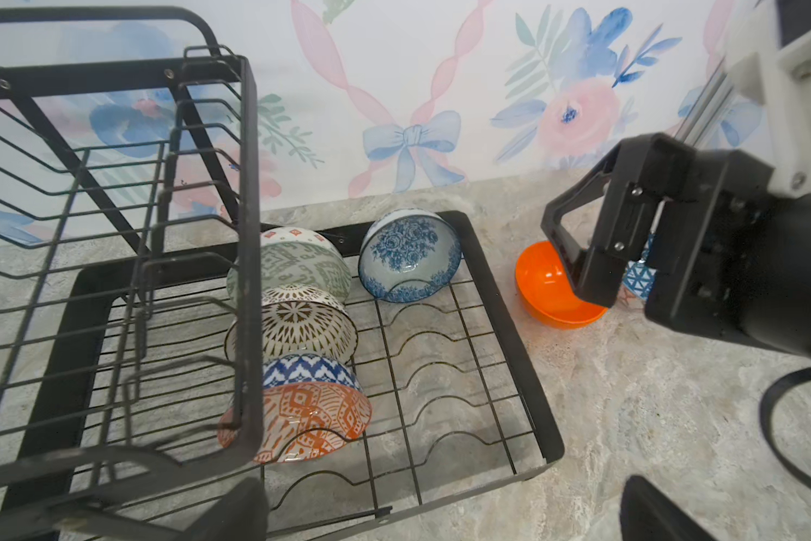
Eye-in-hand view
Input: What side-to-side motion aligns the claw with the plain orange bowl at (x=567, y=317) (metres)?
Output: right by 0.149 m
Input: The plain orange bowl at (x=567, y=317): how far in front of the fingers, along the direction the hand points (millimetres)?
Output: 307 mm
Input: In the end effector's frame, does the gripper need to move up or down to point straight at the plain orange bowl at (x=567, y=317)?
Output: down
